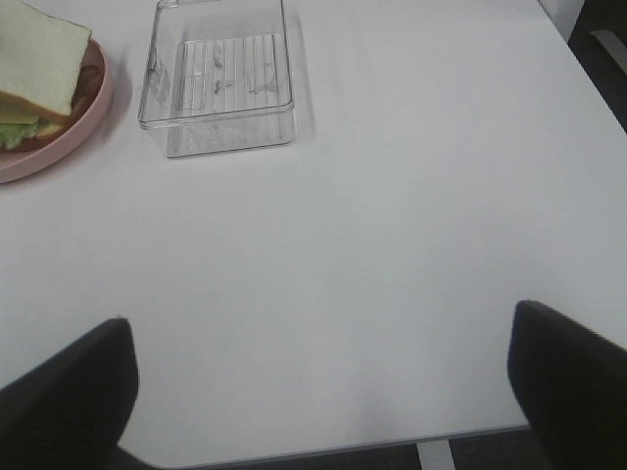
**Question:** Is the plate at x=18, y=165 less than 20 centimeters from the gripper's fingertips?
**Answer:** No.

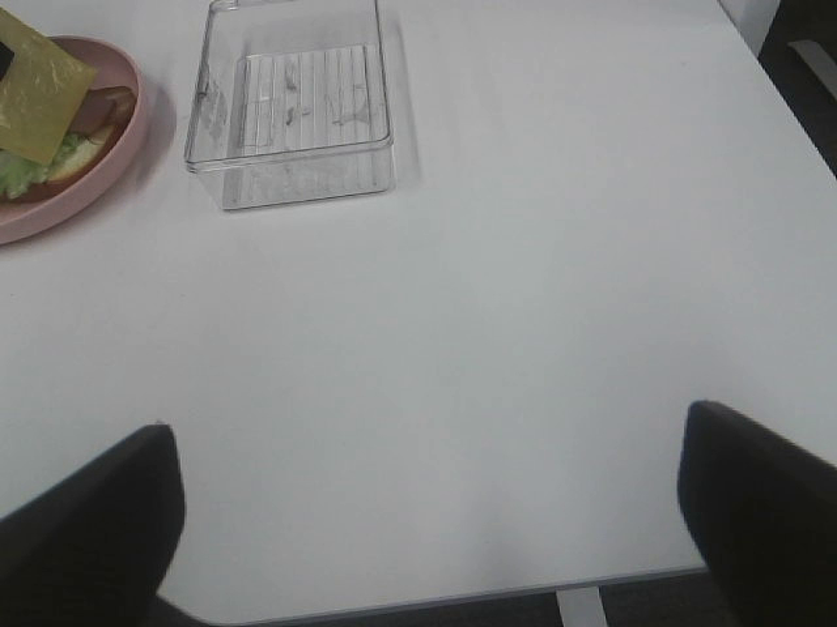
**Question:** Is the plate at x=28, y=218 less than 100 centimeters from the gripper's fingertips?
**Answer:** Yes.

